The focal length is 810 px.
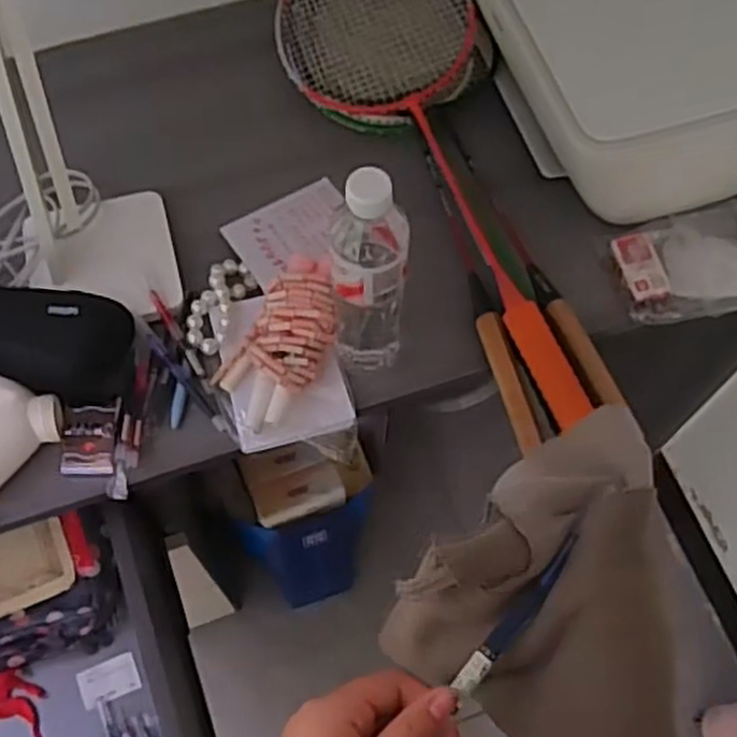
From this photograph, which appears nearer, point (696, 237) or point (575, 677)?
point (575, 677)

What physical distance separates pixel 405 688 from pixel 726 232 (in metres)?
0.648

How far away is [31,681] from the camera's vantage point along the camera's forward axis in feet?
2.700

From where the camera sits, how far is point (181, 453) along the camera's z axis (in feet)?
2.385

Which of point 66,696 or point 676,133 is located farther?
point 66,696

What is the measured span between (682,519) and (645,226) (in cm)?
77.0

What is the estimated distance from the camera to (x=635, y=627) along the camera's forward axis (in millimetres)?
343

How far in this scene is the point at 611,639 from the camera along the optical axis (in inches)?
13.27

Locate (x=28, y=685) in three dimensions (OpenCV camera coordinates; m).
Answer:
(-0.362, 0.337, 0.821)

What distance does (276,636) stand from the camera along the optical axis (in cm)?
140.7

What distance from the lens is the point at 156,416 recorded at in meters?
0.735

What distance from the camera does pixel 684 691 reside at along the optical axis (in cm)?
148.8

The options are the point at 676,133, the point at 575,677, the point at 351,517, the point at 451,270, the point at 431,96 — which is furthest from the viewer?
the point at 351,517

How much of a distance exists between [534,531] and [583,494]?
0.033m

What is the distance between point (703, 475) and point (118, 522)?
3.305ft

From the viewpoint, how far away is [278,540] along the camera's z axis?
46.18 inches

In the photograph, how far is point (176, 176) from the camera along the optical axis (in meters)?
0.839

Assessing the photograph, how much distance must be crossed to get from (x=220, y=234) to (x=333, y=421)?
0.238 meters

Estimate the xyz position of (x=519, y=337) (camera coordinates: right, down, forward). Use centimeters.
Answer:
(13.4, -2.5, 72.5)

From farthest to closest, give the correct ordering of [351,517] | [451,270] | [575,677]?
[351,517], [451,270], [575,677]

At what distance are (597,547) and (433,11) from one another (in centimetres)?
72.3

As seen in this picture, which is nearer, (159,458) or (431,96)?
(159,458)

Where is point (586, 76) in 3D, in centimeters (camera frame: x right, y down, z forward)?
(18.9, -25.1, 73.6)
